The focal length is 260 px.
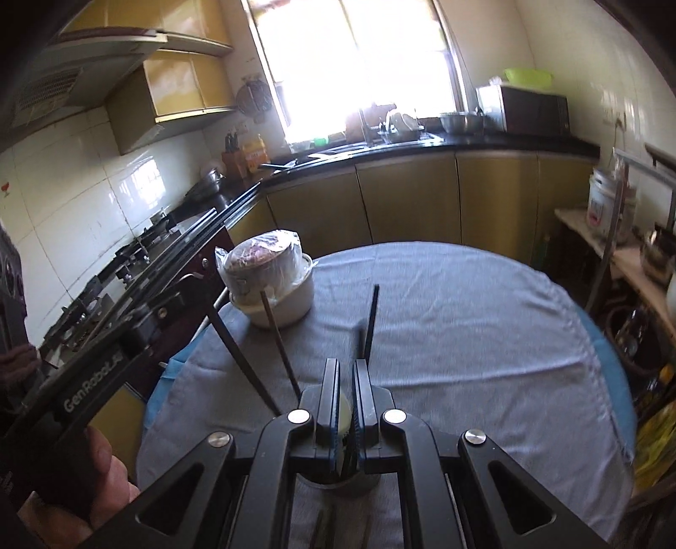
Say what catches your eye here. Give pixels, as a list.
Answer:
- pale spoon [344,416]
- dark chopstick [371,325]

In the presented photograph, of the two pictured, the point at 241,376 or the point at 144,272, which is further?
the point at 144,272

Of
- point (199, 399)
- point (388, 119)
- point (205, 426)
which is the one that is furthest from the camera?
point (388, 119)

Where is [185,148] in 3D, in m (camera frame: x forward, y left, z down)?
(1.197, 0.980, -0.931)

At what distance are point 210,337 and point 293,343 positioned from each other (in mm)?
228

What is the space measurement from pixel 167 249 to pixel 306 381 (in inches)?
22.48

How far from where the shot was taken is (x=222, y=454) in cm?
5.6

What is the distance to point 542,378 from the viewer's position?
0.923 feet

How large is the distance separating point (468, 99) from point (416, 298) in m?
1.48

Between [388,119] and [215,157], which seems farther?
[215,157]

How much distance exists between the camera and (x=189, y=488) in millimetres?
46

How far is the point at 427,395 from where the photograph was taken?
0.33m

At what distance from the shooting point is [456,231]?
1.10 meters

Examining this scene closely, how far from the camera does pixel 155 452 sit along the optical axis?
322mm

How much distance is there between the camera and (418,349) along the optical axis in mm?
393

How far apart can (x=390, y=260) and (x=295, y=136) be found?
1.34 m

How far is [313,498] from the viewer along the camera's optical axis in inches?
9.79

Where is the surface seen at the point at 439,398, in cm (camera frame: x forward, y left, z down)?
(32.0, -13.2, 13.7)
